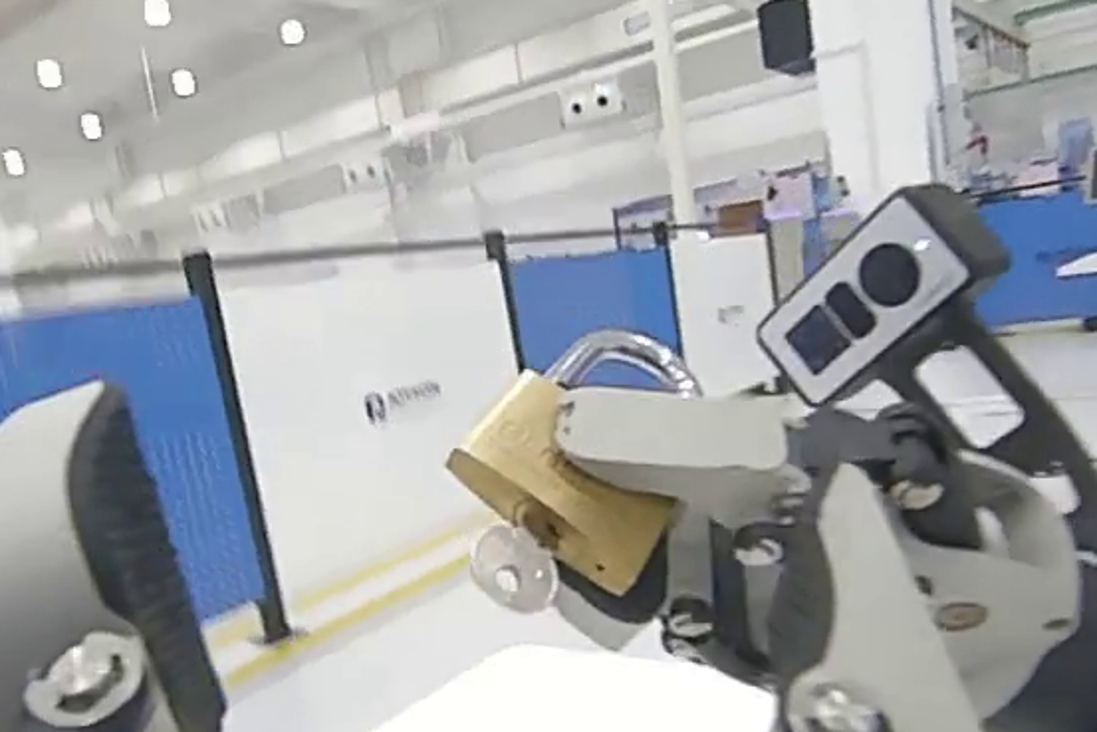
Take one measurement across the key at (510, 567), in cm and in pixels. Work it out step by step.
Physical size ≈ 2.1 cm
Edges: (480, 537), (549, 606)
Apparent size = √((549 − 480)² + (606 − 537)²) = 98 px
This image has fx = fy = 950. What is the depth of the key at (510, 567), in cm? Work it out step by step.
Distance from the camera = focal length × physical size ÷ apparent size = 950 × 2.1 ÷ 98 = 20.4 cm
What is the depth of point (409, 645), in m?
2.634
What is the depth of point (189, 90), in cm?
665.8
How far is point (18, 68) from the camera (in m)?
6.547
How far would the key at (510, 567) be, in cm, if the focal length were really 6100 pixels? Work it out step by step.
Distance from the camera = focal length × physical size ÷ apparent size = 6100 × 2.1 ÷ 98 = 130.7 cm
